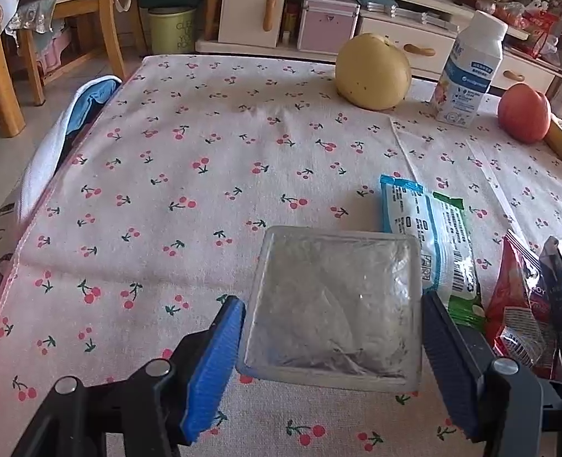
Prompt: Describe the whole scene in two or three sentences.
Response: A gripper with blue fingers is at a squarish, greyish object above a table covered in a pale cloth with a red print. Shiny packets, a yellow fruit, a white bottle and a red fruit are also on the table. Wooden furniture and drawers stand in the background.

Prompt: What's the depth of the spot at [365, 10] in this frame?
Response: 110.9 cm

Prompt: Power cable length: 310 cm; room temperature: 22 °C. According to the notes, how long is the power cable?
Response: 310 cm

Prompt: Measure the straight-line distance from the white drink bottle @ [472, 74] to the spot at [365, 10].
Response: 108.4 cm

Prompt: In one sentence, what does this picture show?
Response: It shows a gripper's two fingers on either side of a squarish grey object over a table with packets, fruit and a bottle on it.

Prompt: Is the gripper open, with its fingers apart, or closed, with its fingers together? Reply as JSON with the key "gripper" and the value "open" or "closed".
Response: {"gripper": "open"}

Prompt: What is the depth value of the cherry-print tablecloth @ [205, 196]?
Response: 23.5 cm

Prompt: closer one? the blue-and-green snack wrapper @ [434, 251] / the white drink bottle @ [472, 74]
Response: the blue-and-green snack wrapper

